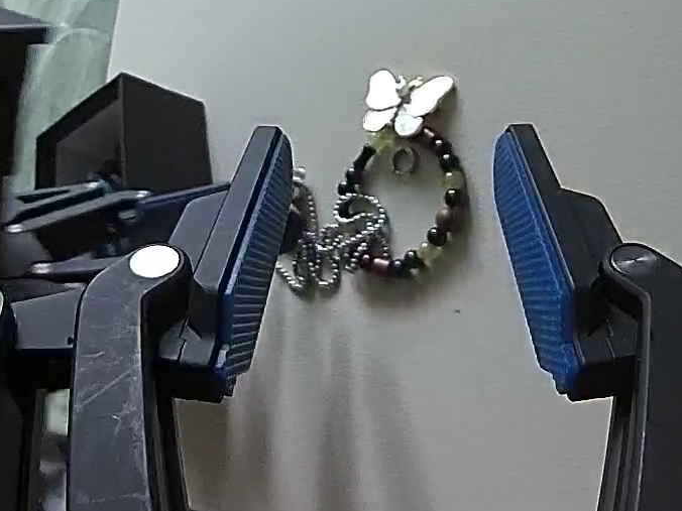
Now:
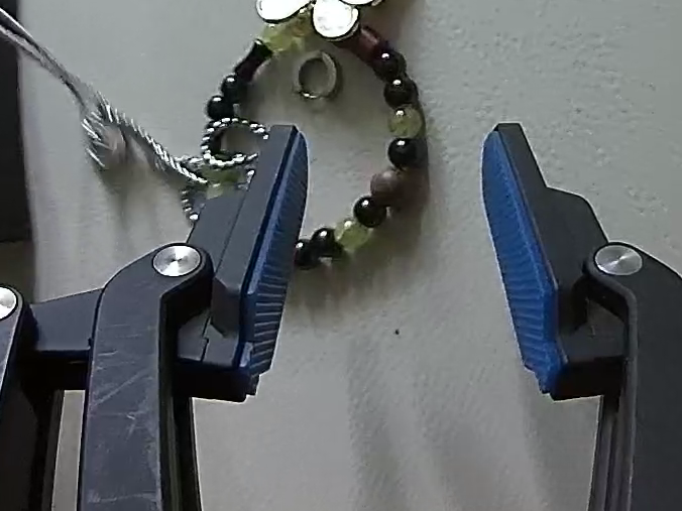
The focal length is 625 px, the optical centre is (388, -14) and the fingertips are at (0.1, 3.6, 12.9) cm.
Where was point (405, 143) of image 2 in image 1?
[454, 192]
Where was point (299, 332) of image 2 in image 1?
[372, 341]
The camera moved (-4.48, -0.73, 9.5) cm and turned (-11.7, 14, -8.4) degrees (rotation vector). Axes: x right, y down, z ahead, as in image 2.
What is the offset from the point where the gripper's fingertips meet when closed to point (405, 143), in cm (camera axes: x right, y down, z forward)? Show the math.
Same point in image 1: (454, 192)
Lens distortion: small
With the camera's turn undone = (454, 192) rotated by (11.7, -14, 8.4) degrees = (280, 55)
Parallax in x = 280 - 405 = -125 px
Pixels from centre = 280 - 388 = -108 px
Depth = (focal length * move right - pixels from centre * move ahead) / parallax = (625 * (-4.48) - (-108) * 9.5) / (-125) = (-2800 - (-1026)) / (-125) = -1774 / (-125) = 14.2 cm
Right of the camera = (x - centre x) * depth / focal length = (405 - 388) * 14.2 / 625 = 0.4 cm
Down from the camera = (y - centre y) * depth / focal length = (143 - (-14)) * 14.2 / 625 = 3.6 cm
From the fingertips = (right, down, depth) - fingertips = (0.4, 3.6, 14.2) - (0.1, 3.6, 12.9) = (0.3, 0.0, 1.3) cm
Would the fingertips close on that exact spot? maybe
